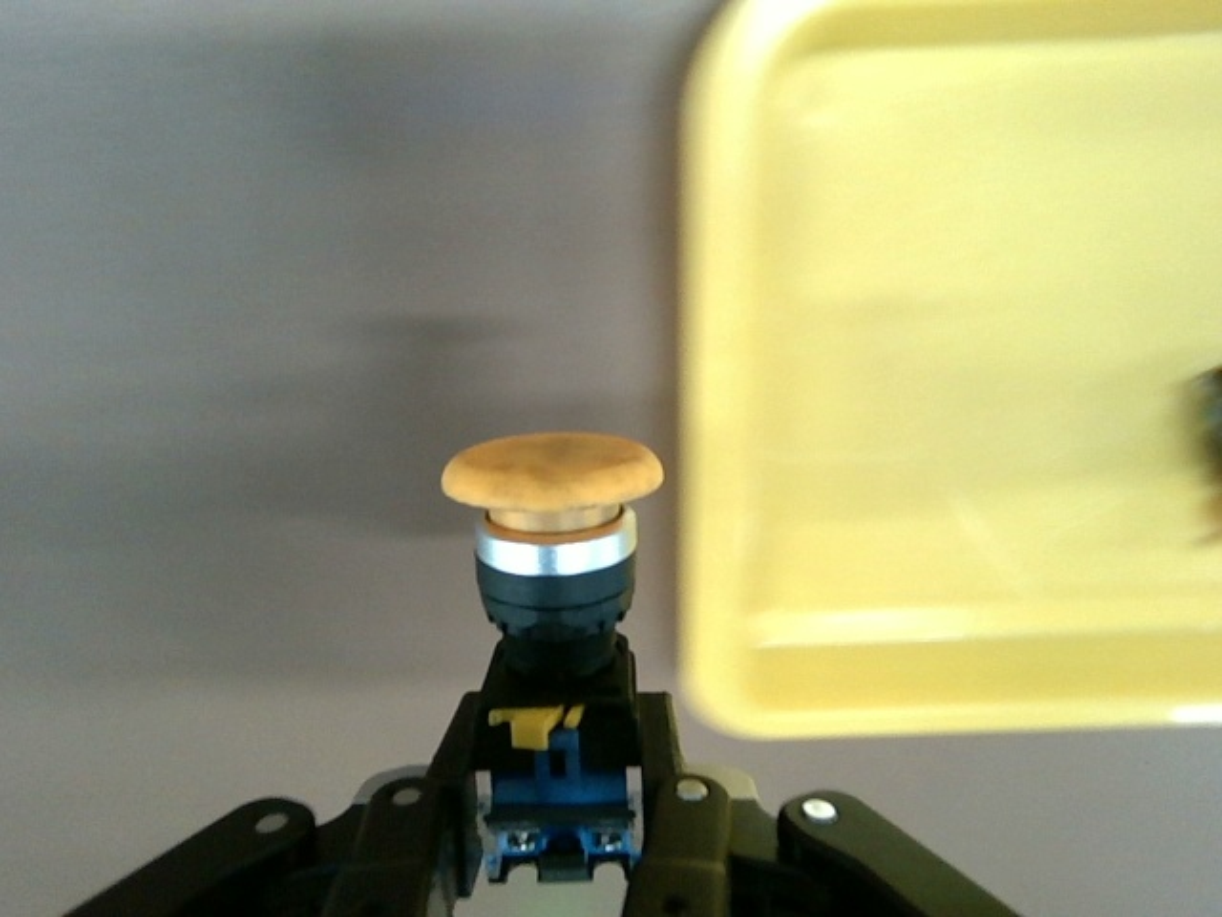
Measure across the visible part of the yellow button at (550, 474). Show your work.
Actual size ~ 3.7 cm
Edge pixels: (444, 471), (663, 478)
Apparent size = sqrt((663 - 444)**2 + (478 - 471)**2) = 219 px
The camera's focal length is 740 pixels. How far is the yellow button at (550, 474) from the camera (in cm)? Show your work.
Depth = focal length * actual size / apparent size = 740 * 3.7 / 219 = 12.5 cm
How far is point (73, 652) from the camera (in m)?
0.303
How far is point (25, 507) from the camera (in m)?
0.266
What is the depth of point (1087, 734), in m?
0.338
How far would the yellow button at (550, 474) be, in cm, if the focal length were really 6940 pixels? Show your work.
Depth = focal length * actual size / apparent size = 6940 * 3.7 / 219 = 117.3 cm
